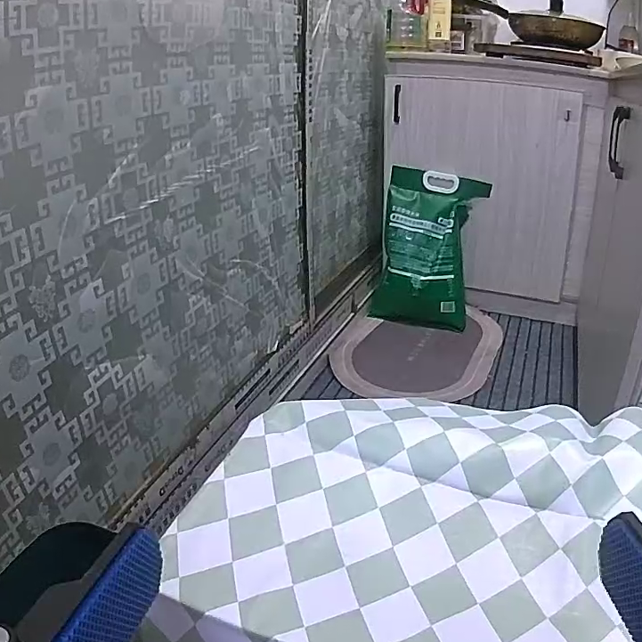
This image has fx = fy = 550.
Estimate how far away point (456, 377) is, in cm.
127.5
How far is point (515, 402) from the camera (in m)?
1.19
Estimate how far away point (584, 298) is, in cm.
129.8
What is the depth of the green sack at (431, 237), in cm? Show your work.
True size ≈ 41.8 cm
Edge pixels: (417, 323), (442, 173)
Size in pixels = √((442 − 417)² + (323 − 173)²) = 152 px
Distance = focal length × true size / size in pixels = 550 × 41.8 / 152 = 151.2 cm
